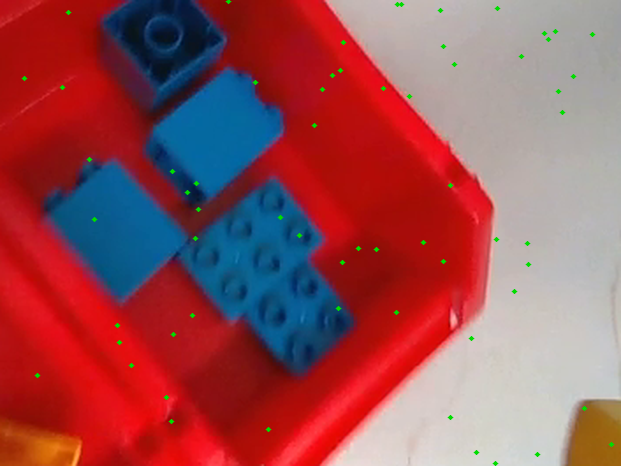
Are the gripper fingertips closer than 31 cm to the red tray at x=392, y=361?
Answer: Yes.
